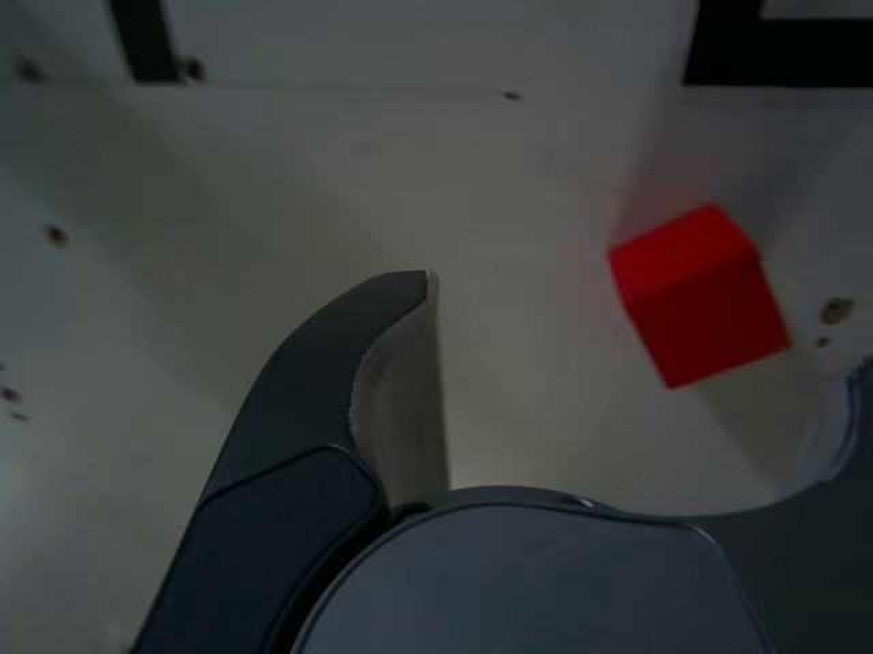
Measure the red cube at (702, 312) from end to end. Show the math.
True span ≈ 5.4 cm
Opposite edges: (670, 223), (724, 370)
Span in the image = √((724 − 670)² + (370 − 223)²) = 157 px
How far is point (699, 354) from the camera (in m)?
0.175
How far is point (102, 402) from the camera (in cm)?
28.5
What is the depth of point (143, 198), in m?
0.216
